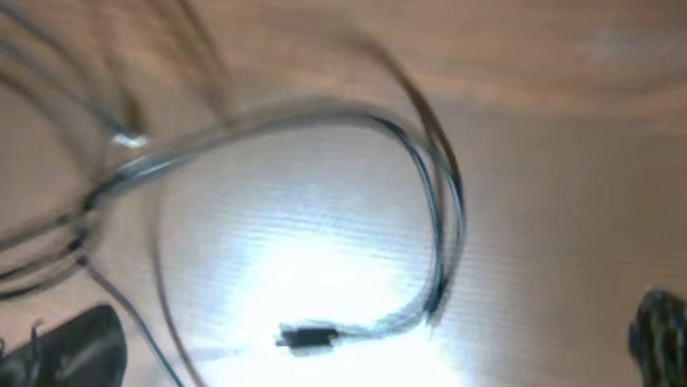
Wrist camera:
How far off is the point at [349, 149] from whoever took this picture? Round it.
approximately 32 centimeters
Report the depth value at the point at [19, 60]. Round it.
approximately 36 centimeters
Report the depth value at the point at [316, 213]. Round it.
approximately 34 centimeters
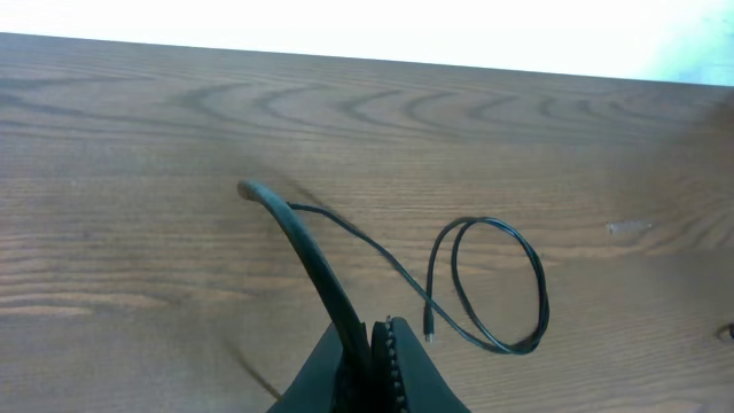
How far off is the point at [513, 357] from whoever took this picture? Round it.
approximately 40 centimeters
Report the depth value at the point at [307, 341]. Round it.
approximately 36 centimeters
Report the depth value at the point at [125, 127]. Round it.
approximately 42 centimeters
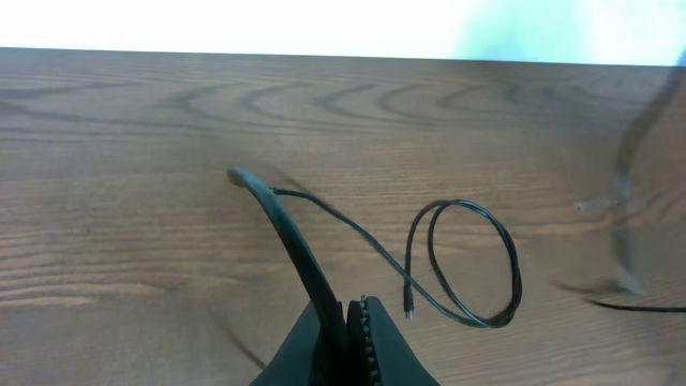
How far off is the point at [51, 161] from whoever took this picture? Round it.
approximately 39 centimeters
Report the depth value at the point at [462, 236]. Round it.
approximately 45 centimeters
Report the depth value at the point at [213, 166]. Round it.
approximately 43 centimeters
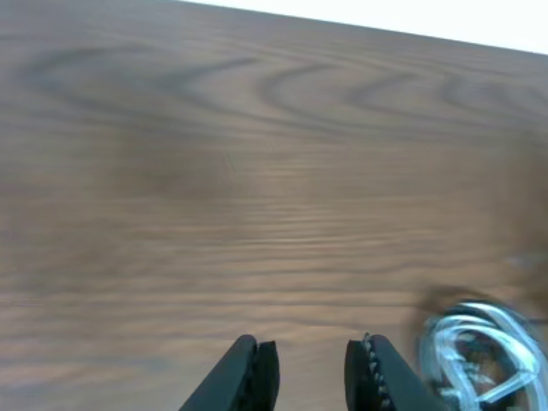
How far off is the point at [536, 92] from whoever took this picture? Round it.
approximately 62 centimeters
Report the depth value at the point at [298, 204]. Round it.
approximately 43 centimeters
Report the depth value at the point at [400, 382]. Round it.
approximately 7 centimeters
